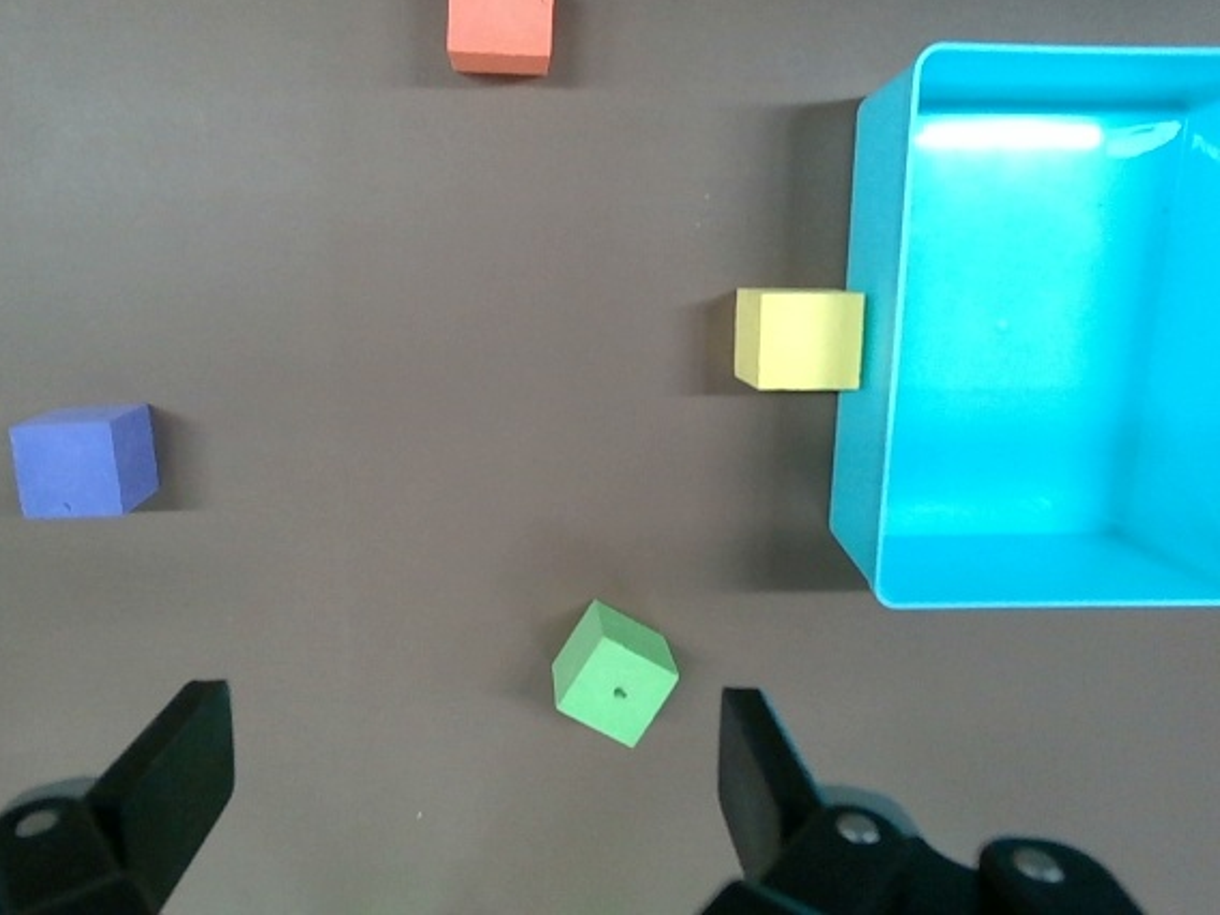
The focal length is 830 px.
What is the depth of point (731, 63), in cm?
53.4
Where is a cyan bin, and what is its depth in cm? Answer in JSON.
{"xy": [877, 314], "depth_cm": 49.7}
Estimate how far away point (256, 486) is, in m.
0.576
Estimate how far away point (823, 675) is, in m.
0.612
